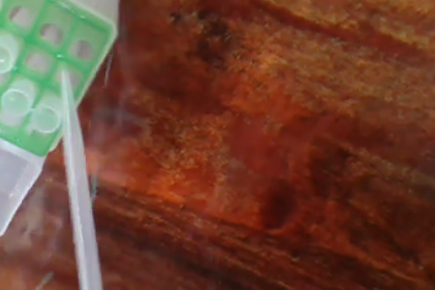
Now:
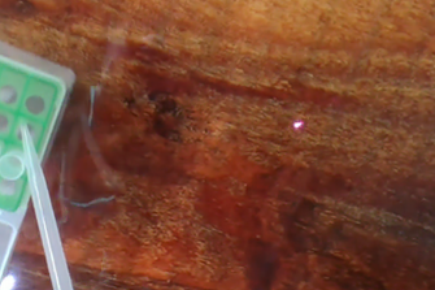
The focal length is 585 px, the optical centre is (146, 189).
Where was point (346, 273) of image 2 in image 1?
[360, 223]
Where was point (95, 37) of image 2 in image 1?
out of view
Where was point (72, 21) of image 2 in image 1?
out of view
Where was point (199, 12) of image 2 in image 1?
out of view
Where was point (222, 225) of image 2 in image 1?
[248, 161]
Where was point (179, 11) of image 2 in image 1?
out of view
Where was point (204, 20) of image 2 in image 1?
out of view
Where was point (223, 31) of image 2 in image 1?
out of view
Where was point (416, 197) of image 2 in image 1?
out of view
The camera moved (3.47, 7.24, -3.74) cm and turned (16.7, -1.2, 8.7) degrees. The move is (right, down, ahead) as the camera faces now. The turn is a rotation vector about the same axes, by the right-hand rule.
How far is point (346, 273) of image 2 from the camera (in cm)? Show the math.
Match in image 1: (360, 223)
Lens distortion: small
With the camera's turn undone = (360, 223) rotated by (-16.7, 1.2, -8.7) degrees = (402, 365)
Shift in y = 365 - 273 = 92 px
Pixels from centre = 365 - 189 = 176 px
Depth = (focal length * move down - pixels from centre * move ahead) / shift = (585 * 7.24 - 176 * (-3.74)) / 92 = (4235.4 - (-658.24)) / 92 = 4893.64 / 92 = 53.2 cm
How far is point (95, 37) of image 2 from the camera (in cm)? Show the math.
Match in image 1: out of view, so can't triangulate
Estimated depth ≈ 46.8 cm
